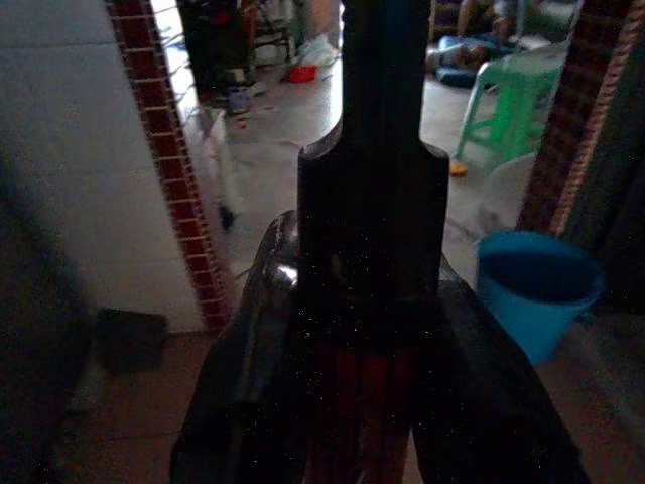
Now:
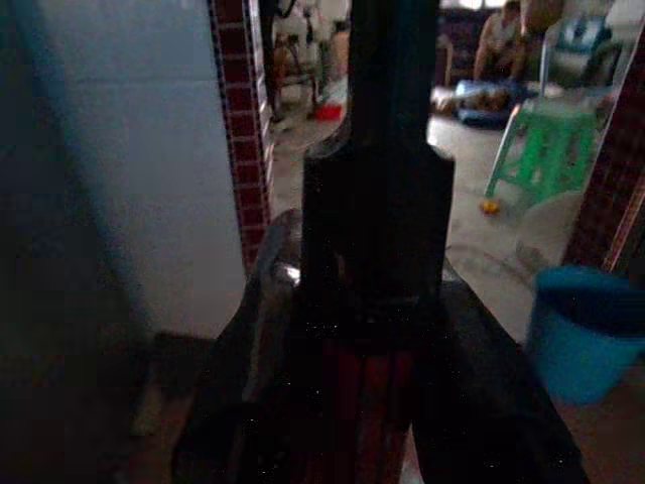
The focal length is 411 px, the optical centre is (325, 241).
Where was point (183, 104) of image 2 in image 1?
[86, 73]
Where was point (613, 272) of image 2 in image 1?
[558, 237]
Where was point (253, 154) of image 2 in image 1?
[168, 125]
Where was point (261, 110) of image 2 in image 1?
[174, 78]
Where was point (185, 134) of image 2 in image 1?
[94, 105]
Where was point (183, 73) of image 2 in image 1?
[80, 38]
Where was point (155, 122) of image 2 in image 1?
[60, 93]
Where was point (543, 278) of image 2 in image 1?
[489, 244]
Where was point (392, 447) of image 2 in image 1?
on the gripper
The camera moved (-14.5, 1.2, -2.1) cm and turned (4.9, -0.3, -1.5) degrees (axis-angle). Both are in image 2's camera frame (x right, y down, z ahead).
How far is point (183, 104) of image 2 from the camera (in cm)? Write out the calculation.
Same point in image 1: (86, 73)
Lens distortion: small
Corrected for the turn = (86, 73) rotated by (-4.9, 0.3, 1.5) degrees = (100, 107)
Parallax in x = 100 - 183 = -83 px
Pixels from centre = 100 - 325 = -225 px
Depth = (focal length × move right - pixels from centre × move ahead) / parallax = (411 × (-14.5) - (-225) × (-2.1)) / (-83) = (-5959.5 - 472.5) / (-83) = -6432 / (-83) = 77.5 cm
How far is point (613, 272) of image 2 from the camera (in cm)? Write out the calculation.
Same point in image 1: (558, 237)
Lens distortion: small
Corrected for the turn = (558, 237) rotated by (-4.9, 0.3, 1.5) degrees = (561, 278)
Parallax in x = 561 - 613 = -52 px
Pixels from centre = 561 - 325 = 236 px
Depth = (focal length × move right - pixels from centre × move ahead) / parallax = (411 × (-14.5) - 236 × (-2.1)) / (-52) = (-5959.5 - (-495.6)) / (-52) = -5463.9 / (-52) = 105.1 cm
